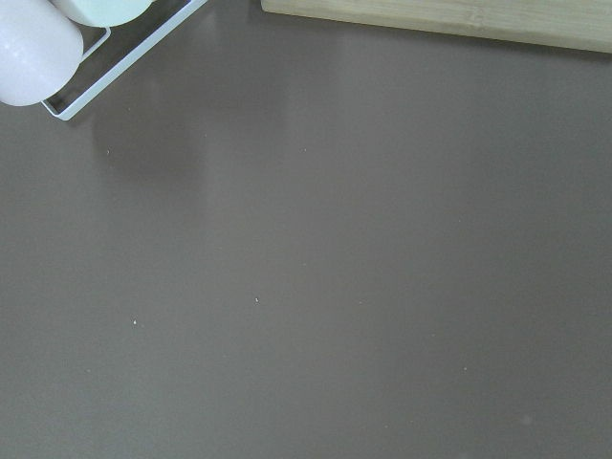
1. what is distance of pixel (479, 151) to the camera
15.7 inches
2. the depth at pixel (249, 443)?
15.5 inches
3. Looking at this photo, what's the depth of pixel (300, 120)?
15.6 inches
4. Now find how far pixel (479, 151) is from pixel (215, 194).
9.4 inches
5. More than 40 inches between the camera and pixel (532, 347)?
No
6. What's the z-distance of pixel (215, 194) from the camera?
15.6 inches
